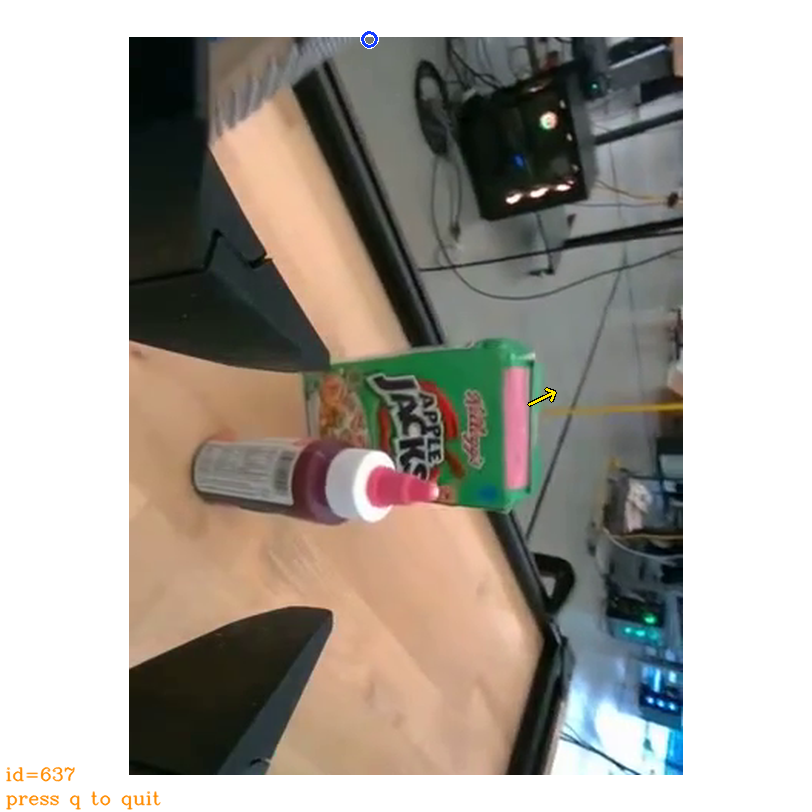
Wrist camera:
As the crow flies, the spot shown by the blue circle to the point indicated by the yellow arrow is 7.0 feet.
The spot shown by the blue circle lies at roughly 5.5 feet from the camera.
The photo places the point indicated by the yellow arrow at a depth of 10.4 feet.
